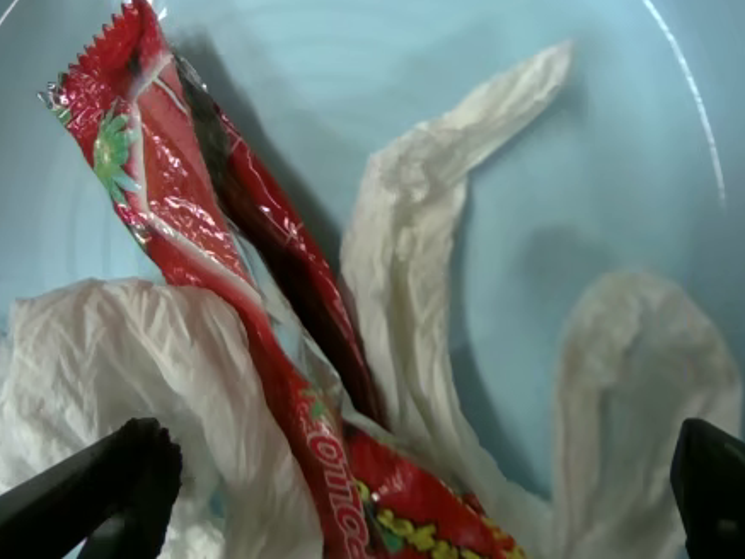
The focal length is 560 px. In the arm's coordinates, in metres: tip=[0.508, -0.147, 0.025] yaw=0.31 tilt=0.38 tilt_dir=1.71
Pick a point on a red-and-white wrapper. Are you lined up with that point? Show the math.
Red-and-white wrapper: pixel (203, 270)
Where the gripper would land: (420, 449)
Error right in the image ≈ -0.039 m
Error up in the image ≈ 0.029 m
Image right, in the arm's axes = (cos(yaw), sin(yaw)) = (cos(0.31), sin(0.31)) = (0.952, 0.305)
Image up, in the arm's axes = (-sin(yaw), cos(yaw)) = (-0.305, 0.952)
Move = error right × image right + error up × image up = -0.039 × (0.952, 0.305) + 0.029 × (-0.305, 0.952) = (-0.046, 0.016) m
Target = tip + move = (0.508, -0.147) + (-0.046, 0.016) = (0.462, -0.131) m
Length of the move = √((-0.046)² + 0.016²) = 0.049 m
Lined up (within 0.02 m)? 0.049 ≥ 0.02, so no
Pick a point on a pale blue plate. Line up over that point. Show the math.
Pale blue plate: pixel (595, 99)
Where the gripper would land: (420, 449)
Error right in the image ≈ 0.038 m
Error up in the image ≈ 0.065 m
Image right, in the arm's axes = (cos(yaw), sin(yaw)) = (cos(0.31), sin(0.31)) = (0.952, 0.305)
Image up, in the arm's axes = (-sin(yaw), cos(yaw)) = (-0.305, 0.952)
Move = error right × image right + error up × image up = 0.038 × (0.952, 0.305) + 0.065 × (-0.305, 0.952) = (0.016, 0.073) m
Target = tip + move = (0.508, -0.147) + (0.016, 0.073) = (0.524, -0.074) m
Length of the move = √(0.016² + 0.073²) = 0.075 m
Already lined up (within 0.02 m)? 0.075 ≥ 0.02, so no
